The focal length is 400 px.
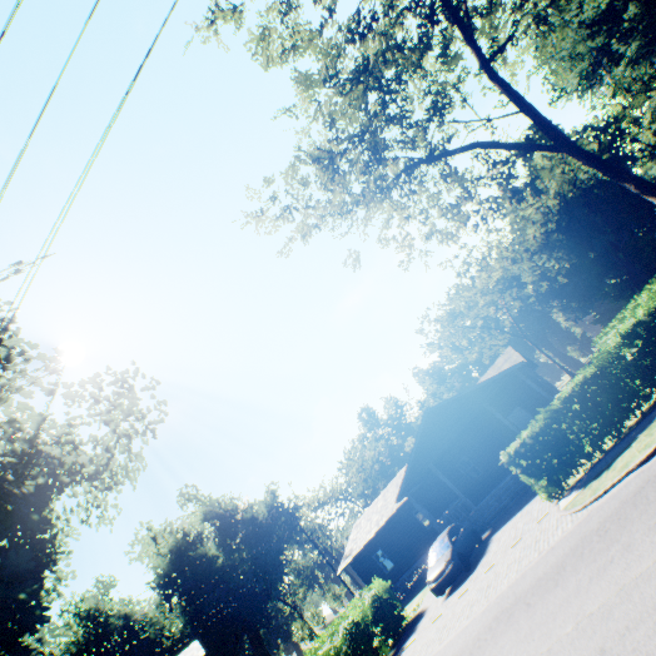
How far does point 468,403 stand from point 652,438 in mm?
13403

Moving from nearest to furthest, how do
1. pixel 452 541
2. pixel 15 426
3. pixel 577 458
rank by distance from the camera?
pixel 15 426 → pixel 577 458 → pixel 452 541

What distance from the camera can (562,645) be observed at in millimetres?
5885

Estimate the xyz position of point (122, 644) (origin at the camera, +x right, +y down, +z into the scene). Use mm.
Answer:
(-34936, 54088, 67042)

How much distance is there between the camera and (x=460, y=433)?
24443 mm

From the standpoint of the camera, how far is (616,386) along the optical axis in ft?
42.0

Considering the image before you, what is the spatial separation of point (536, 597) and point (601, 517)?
7.64 ft

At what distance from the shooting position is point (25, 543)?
587 inches

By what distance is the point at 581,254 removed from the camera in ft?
156

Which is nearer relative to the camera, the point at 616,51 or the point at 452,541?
the point at 452,541

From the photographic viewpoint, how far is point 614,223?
46.6 metres

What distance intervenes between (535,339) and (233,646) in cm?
7763

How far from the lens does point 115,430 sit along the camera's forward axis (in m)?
15.7

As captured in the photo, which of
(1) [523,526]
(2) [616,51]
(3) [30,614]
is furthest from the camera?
(2) [616,51]

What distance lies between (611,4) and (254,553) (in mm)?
95473

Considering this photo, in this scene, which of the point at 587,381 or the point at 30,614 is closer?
the point at 30,614

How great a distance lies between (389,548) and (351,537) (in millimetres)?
5498

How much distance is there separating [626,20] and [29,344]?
6015cm

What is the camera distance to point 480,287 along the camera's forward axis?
66186 mm

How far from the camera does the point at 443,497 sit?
27877mm

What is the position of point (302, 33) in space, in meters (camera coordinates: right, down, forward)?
(-0.83, -10.20, 14.48)

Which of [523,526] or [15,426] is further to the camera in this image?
[523,526]

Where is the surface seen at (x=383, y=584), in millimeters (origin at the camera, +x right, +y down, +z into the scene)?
(2969, 13404, 20195)
